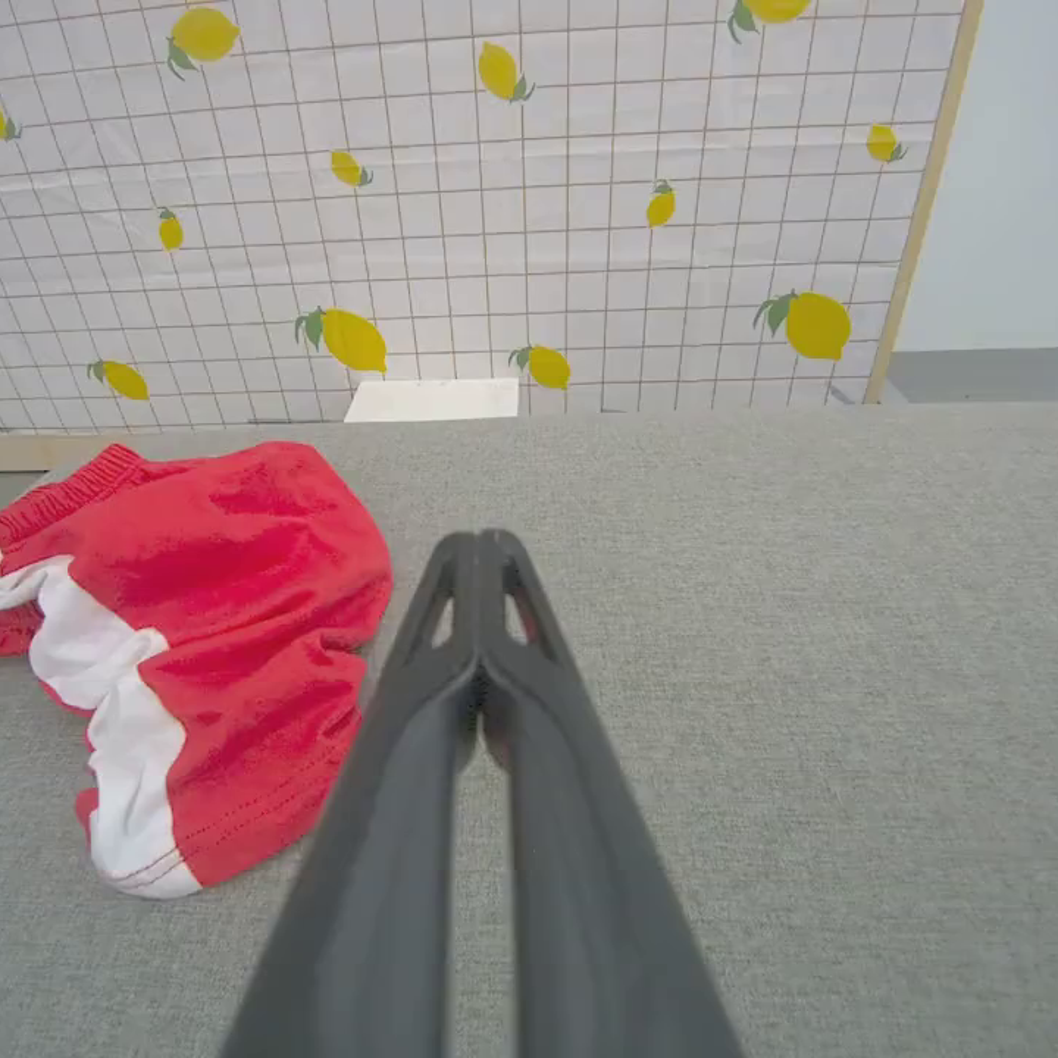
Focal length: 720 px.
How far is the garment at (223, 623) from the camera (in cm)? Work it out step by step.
True size ≈ 13.9 cm
Opposite edges: (80, 712), (376, 529)
Size in the image = √((376 − 80)² + (712 − 529)²) = 348 px
Depth = focal length × true size ÷ size in the image = 720 × 13.9 ÷ 348 = 28.8 cm
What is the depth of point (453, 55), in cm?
75.4
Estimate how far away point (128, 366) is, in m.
1.017
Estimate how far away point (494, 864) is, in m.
0.219
